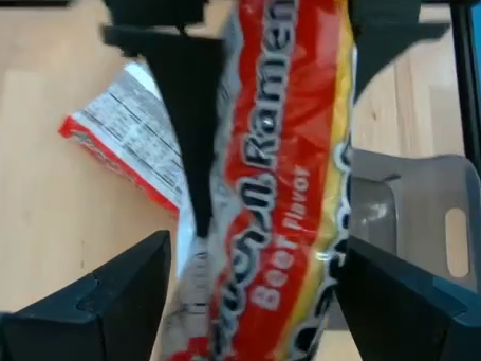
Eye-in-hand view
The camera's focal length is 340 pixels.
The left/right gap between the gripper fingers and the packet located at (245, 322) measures 3mm left.
